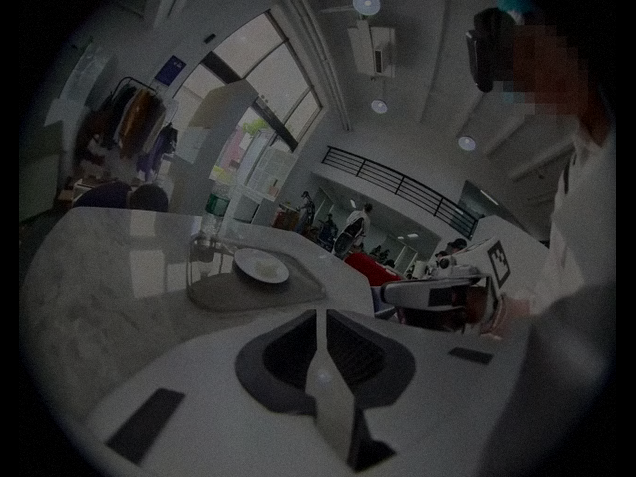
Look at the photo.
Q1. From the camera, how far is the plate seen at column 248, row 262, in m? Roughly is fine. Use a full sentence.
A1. From where the picture was taken, the plate seen at column 248, row 262 is about 0.3 m away.

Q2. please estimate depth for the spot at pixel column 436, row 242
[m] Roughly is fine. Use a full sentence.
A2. From the lens, the spot at pixel column 436, row 242 is about 4.5 m away.

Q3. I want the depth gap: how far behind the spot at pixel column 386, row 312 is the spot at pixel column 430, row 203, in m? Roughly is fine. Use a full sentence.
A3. With the spot at pixel column 386, row 312 set to zero depth, the spot at pixel column 430, row 203 sits at 3.5 m.

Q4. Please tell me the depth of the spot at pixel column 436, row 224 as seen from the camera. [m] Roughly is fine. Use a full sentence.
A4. The camera is separated from the spot at pixel column 436, row 224 by 3.8 m.

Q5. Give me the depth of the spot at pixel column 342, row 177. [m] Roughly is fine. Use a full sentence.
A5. In this image, the depth of the spot at pixel column 342, row 177 is roughly 4.7 m.

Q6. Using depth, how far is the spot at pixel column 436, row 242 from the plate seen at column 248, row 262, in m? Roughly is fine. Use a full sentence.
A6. The actual distance between the spot at pixel column 436, row 242 and the plate seen at column 248, row 262 is close to 6.3 m.

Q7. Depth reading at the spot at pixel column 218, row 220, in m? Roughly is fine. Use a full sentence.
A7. The spot at pixel column 218, row 220 has a depth from the camera of 0.4 m.

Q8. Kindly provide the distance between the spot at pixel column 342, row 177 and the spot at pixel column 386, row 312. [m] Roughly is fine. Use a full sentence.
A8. The distance separating the spot at pixel column 342, row 177 and the spot at pixel column 386, row 312 is roughly 4.9 m.

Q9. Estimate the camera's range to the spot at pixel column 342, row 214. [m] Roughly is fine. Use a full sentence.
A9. Judging by eye, the spot at pixel column 342, row 214 is 6.7 m from the camera.

